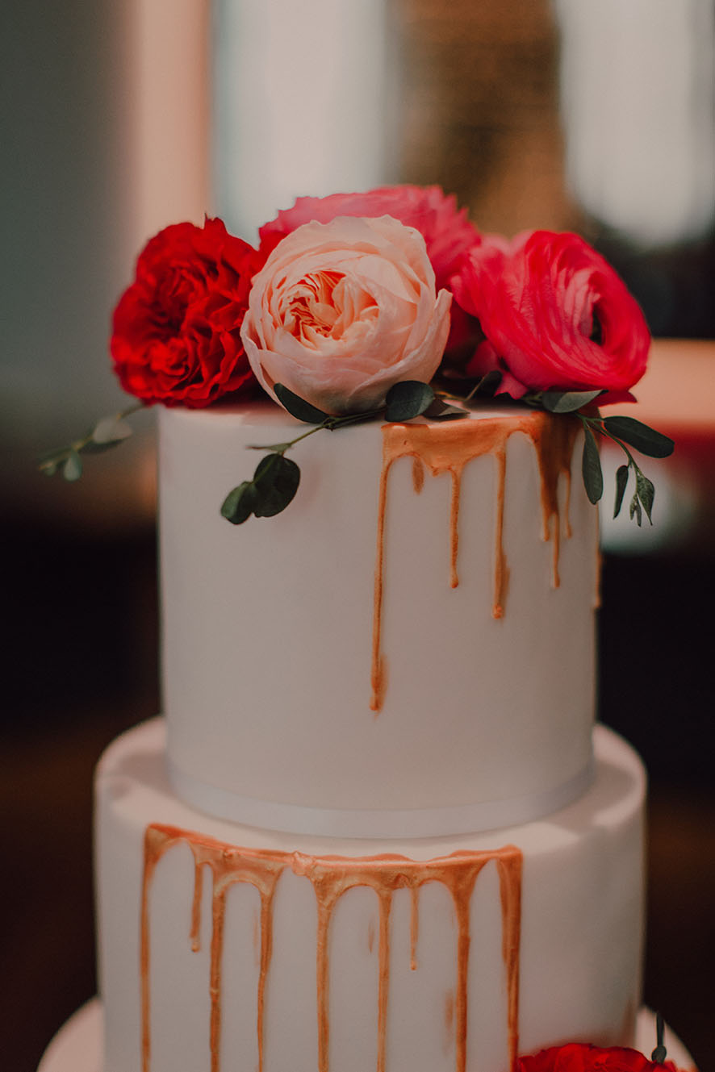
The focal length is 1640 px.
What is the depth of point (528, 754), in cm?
58.5
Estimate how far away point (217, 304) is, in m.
0.58
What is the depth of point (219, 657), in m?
0.58
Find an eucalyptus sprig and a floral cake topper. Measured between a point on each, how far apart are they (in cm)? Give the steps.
Eucalyptus sprig: at (287, 474), depth ≈ 54.5 cm
Floral cake topper: at (375, 331), depth ≈ 53.1 cm
Gap across the image ≈ 5.4 cm
Depth gap = 54.5 - 53.1 = 1.4 cm
Straight-line distance = √(gap across the image² + depth gap²) = √(5.4² + 1.4²) = 5.6 cm
